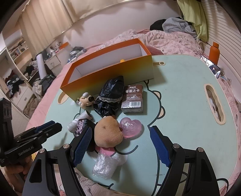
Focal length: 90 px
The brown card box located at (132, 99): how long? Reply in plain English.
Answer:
6 centimeters or so.
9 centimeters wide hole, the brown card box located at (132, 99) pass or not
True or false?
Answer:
True
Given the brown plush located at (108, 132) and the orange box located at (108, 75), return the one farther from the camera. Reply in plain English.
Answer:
Farther: the orange box
